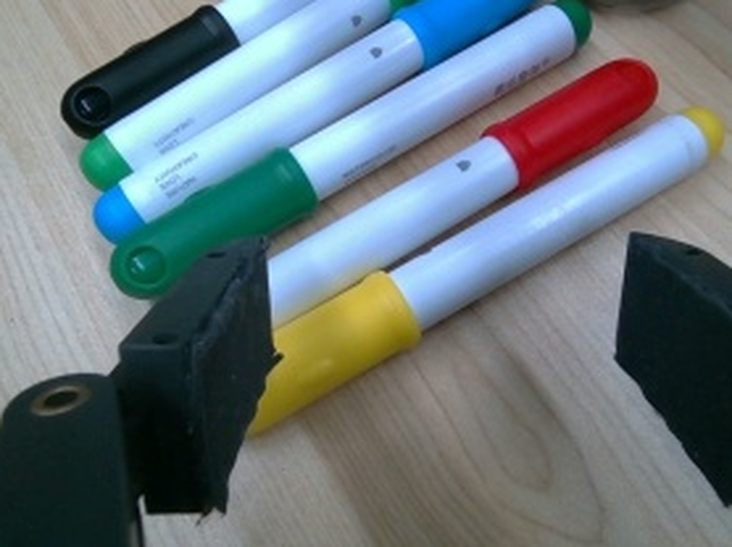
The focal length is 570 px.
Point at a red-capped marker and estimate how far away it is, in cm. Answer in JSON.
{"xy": [567, 124], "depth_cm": 13.6}
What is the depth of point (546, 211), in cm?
12.7
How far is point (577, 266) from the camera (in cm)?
13.6
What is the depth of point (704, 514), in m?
0.114
